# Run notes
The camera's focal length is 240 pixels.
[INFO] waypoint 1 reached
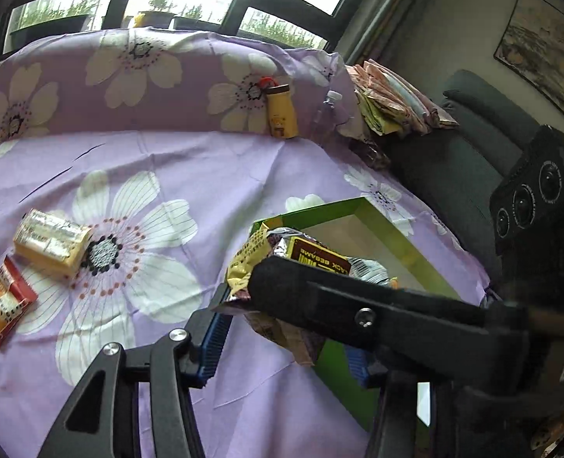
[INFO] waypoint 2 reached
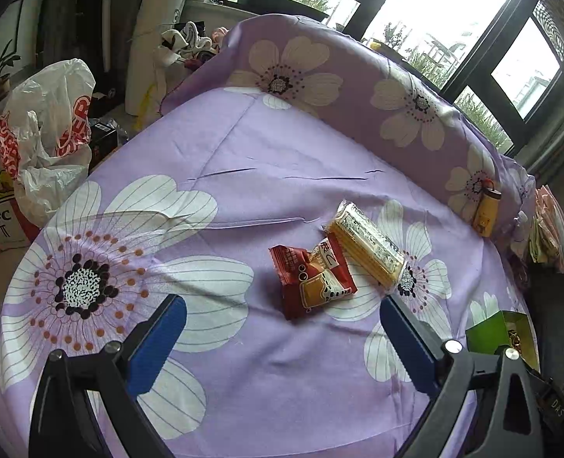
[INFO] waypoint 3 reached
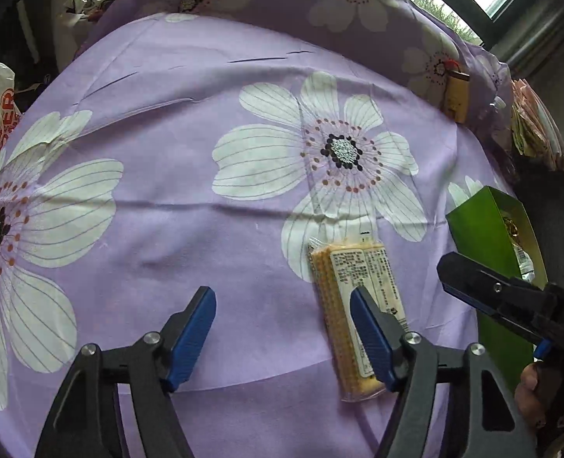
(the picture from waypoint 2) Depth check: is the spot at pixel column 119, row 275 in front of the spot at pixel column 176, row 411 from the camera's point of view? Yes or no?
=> No.
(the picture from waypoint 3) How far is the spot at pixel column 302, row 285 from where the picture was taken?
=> 6.0 inches.
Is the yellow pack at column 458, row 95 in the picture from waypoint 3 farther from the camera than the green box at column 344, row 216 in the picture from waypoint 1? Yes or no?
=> Yes.
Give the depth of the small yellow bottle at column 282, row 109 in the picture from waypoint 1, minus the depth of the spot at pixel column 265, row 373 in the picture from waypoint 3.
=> 16.4 inches.
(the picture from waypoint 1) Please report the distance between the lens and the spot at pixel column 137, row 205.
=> 10.2 inches.
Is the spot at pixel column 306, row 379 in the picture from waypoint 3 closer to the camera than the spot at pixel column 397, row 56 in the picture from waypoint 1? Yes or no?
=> Yes.
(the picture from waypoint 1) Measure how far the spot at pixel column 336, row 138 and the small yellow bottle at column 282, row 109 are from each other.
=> 8.5 inches.
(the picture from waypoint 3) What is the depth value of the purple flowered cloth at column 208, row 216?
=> 5.9 inches.
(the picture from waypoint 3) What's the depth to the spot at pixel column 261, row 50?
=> 10.2 inches.
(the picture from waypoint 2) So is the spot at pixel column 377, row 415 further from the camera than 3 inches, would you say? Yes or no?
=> Yes.
